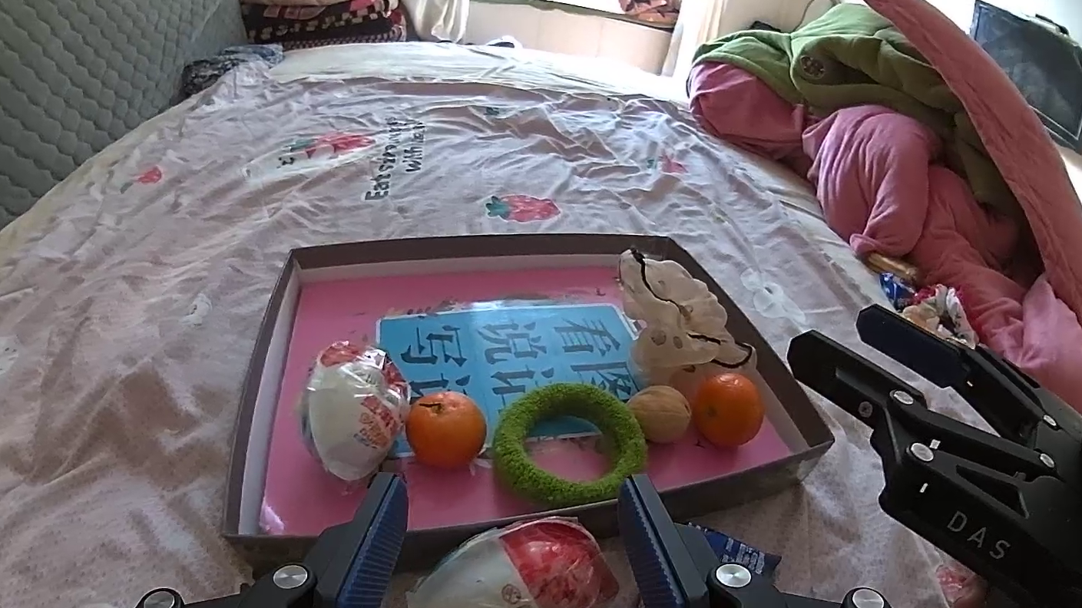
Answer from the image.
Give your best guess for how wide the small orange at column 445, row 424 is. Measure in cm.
Just about 3.7 centimetres.

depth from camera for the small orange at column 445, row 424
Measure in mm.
The camera is 211 millimetres from the small orange at column 445, row 424.

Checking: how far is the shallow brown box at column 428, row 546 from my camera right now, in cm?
17.4 centimetres, roughly.

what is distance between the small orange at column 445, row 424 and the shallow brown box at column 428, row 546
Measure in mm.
I'd say 57 millimetres.

